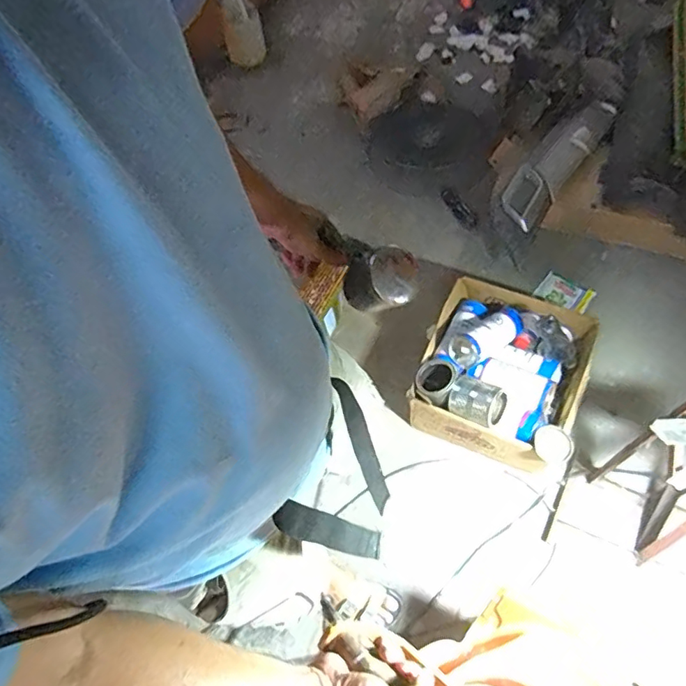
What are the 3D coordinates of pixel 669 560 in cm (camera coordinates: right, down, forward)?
(76.4, 51.1, 116.1)

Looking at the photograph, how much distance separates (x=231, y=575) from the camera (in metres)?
0.505

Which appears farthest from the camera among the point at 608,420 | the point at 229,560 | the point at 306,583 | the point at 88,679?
the point at 608,420

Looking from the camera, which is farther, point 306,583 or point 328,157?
point 328,157

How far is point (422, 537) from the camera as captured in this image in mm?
1278

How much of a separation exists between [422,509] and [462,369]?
38.5 cm

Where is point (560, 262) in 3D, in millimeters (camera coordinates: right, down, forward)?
(687, -251, 1626)

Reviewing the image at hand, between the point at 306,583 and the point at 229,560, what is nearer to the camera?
the point at 229,560

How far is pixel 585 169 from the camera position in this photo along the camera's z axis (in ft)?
5.194

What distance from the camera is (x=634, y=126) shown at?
5.102ft

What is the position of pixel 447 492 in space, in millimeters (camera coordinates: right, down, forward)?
(276, 393, 1330)

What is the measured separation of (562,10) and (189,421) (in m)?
2.324

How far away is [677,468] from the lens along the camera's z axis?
892 mm

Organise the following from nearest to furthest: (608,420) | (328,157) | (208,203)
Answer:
(208,203) → (608,420) → (328,157)

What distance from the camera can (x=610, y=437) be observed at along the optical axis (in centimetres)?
133.8

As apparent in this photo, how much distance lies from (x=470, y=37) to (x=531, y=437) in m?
1.665

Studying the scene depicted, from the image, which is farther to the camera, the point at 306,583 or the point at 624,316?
the point at 624,316

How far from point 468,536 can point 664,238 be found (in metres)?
1.010

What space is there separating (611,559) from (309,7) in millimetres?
2337

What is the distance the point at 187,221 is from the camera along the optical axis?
0.265m

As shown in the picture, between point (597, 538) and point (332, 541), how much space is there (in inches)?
37.98

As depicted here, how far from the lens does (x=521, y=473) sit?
1.299 m

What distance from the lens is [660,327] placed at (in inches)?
57.74
